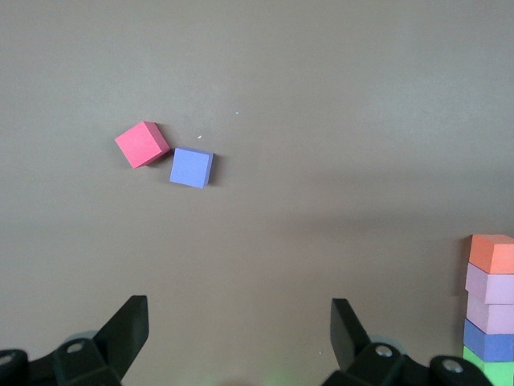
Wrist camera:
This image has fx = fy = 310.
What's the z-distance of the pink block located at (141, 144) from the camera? Roughly 0.534 m from the viewpoint.
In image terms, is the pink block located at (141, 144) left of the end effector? Yes.
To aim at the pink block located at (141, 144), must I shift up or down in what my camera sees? Should be up.
